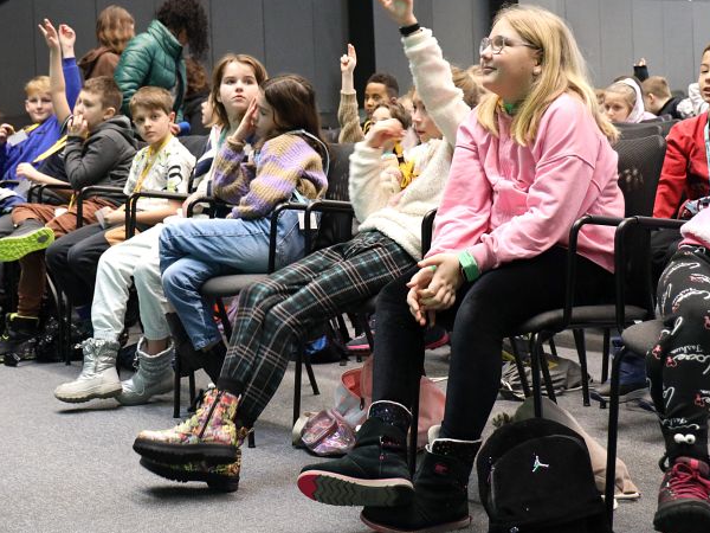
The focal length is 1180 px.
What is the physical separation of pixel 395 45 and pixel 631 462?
6.12m

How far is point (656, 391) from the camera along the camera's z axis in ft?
7.53

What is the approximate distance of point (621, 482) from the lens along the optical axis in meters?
2.76

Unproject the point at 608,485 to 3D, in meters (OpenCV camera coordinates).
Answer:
(0.50, 0.43, 2.39)

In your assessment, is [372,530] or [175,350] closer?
[372,530]

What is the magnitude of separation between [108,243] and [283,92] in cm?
99

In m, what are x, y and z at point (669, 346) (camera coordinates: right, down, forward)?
(0.59, 0.15, 2.29)

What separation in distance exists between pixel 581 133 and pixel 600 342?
206 cm

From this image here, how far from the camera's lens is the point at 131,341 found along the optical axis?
4621 millimetres

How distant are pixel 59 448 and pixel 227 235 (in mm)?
782

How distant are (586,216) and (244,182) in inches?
54.5

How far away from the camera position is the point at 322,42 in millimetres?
8640

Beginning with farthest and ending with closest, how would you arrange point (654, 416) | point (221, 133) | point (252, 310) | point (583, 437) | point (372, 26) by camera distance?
point (372, 26) → point (221, 133) → point (654, 416) → point (252, 310) → point (583, 437)

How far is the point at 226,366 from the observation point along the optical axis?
113 inches

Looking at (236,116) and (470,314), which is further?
(236,116)

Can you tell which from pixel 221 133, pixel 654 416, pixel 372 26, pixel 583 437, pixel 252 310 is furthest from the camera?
pixel 372 26

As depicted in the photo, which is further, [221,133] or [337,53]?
[337,53]

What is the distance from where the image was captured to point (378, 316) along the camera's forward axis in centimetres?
272

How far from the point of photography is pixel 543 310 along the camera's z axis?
103 inches

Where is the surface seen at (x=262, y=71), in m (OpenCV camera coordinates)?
(-0.33, -0.69, 4.12)

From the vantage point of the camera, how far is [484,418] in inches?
99.8

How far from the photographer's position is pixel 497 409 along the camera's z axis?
366cm

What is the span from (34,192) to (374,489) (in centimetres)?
299
